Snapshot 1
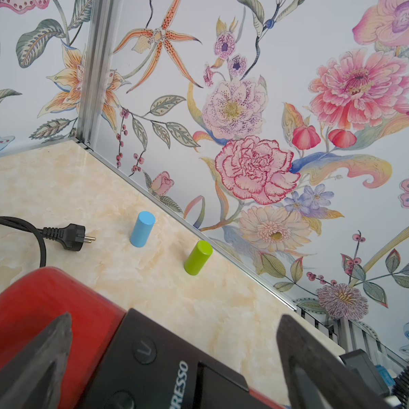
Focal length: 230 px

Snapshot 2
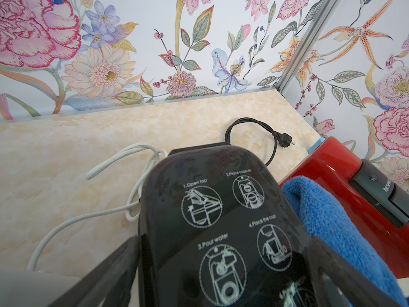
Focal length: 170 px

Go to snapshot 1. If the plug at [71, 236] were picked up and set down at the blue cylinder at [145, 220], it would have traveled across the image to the right.
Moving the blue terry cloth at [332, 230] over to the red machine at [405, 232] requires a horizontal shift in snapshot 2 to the right.
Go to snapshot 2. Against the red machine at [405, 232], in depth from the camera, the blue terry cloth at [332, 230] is closer.
